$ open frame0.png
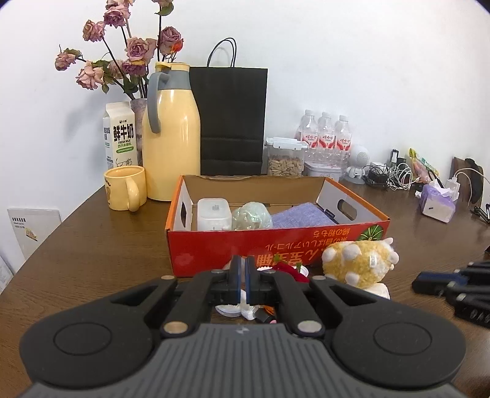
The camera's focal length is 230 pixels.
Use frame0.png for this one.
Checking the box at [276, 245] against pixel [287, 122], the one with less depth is the box at [276, 245].
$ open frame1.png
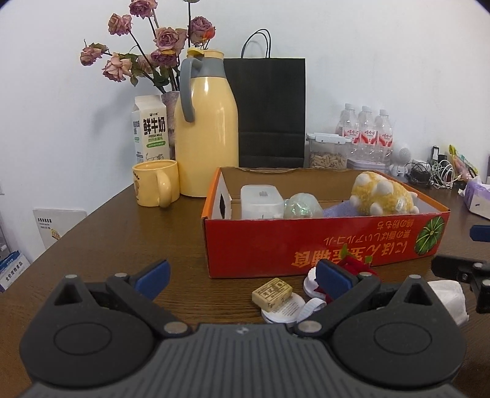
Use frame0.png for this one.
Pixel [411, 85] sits 664mm from the camera.
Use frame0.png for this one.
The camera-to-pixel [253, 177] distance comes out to 480mm.
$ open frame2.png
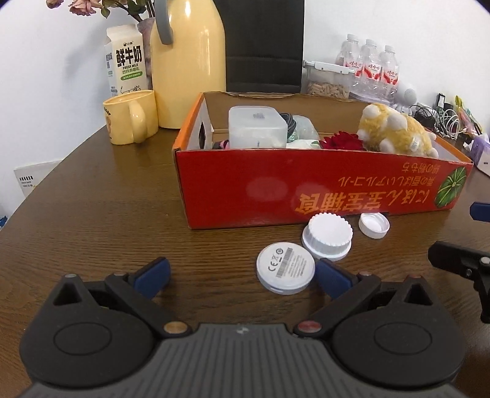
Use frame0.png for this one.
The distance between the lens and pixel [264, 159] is 659mm.
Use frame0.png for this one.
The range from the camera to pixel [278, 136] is 726mm.
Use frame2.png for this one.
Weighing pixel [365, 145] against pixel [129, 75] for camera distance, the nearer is pixel [365, 145].
